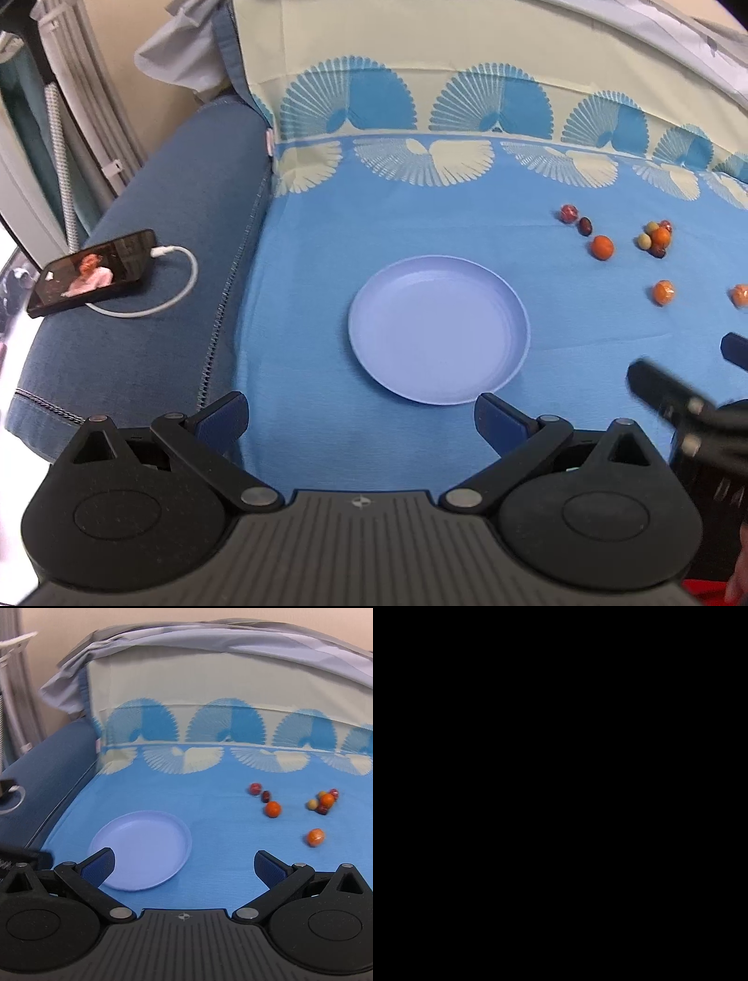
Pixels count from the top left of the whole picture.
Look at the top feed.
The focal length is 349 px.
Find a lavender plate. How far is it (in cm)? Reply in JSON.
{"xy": [440, 367], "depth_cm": 36.0}
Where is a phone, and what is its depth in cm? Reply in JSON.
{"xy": [94, 272], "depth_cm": 26.2}
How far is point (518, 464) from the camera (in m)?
0.070
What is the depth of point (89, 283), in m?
0.253
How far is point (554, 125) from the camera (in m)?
0.588
